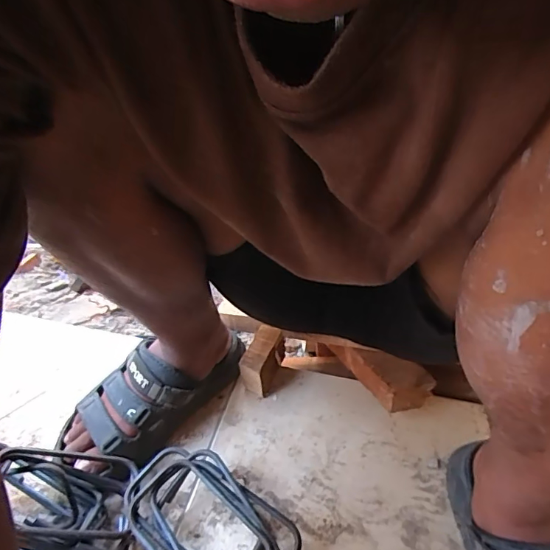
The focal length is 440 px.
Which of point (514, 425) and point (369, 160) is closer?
point (369, 160)

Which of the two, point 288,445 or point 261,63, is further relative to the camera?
point 288,445

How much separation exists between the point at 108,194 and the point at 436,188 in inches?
6.82

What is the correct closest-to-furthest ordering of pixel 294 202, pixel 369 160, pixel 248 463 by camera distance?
1. pixel 369 160
2. pixel 294 202
3. pixel 248 463

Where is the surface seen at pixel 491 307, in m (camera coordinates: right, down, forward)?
(0.096, 0.015, 0.195)

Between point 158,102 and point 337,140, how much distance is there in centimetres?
7.8

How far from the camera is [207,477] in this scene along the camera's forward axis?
46.0 cm

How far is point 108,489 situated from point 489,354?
0.44m

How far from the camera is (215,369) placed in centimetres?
57.9

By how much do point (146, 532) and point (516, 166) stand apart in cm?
44.7

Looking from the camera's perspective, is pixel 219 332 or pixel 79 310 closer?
pixel 219 332

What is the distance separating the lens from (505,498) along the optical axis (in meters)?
0.36

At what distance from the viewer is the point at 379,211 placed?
0.22 meters

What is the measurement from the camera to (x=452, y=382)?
0.57m

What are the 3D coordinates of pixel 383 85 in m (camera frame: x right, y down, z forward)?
(0.044, -0.078, 0.181)

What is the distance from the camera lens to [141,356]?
1.706 feet

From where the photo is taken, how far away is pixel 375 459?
0.51m

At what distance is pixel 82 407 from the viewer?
519 mm

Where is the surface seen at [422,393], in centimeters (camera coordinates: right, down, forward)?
(17.4, 14.0, 52.1)

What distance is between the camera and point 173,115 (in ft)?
0.62

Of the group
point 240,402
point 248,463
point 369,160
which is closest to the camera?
point 369,160

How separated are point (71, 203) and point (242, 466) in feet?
1.24

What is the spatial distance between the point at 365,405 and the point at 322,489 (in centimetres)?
12.0
